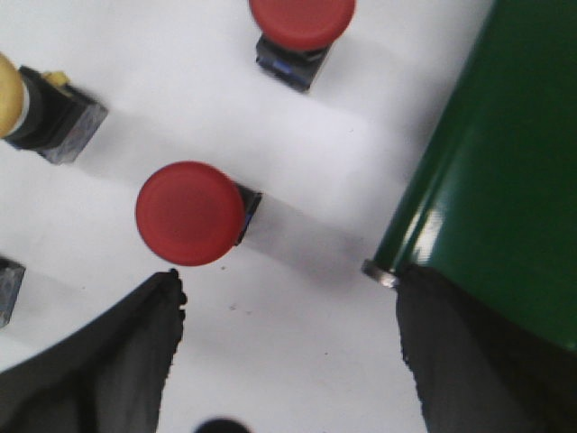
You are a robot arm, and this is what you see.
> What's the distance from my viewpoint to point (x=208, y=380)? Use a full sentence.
The range from the camera to point (x=208, y=380) is 23.3 centimeters.
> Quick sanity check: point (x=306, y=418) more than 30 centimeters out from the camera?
no
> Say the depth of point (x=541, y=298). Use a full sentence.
The scene depth at point (x=541, y=298) is 16.1 centimeters.
